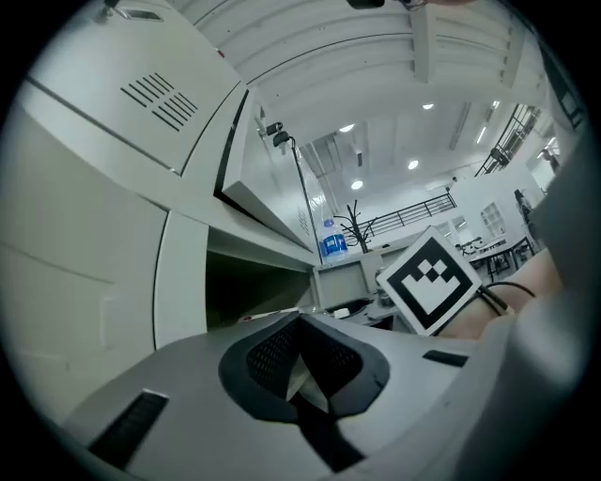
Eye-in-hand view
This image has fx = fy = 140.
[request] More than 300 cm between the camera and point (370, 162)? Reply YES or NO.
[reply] YES
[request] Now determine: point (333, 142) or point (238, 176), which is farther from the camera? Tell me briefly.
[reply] It would be point (333, 142).
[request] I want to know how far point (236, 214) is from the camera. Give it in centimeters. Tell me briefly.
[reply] I'd estimate 12.5 cm.
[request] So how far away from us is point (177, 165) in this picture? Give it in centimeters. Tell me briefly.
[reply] Around 7.6 cm.
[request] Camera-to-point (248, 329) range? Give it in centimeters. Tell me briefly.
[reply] It's roughly 7.2 cm from the lens.
